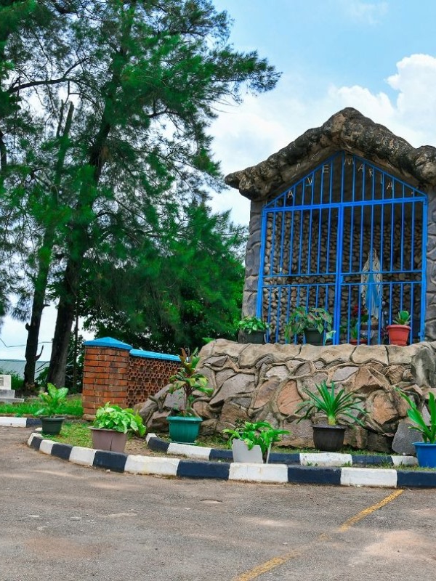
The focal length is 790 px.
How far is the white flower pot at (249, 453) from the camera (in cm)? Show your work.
Edge pixels: (232, 452), (262, 452)
Actual size ≈ 28.4 cm
Apparent size = 262 - 232 = 30 px
Distance from the camera = focal length × actual size / apparent size = 790 × 28.4 / 30 = 747.9 cm
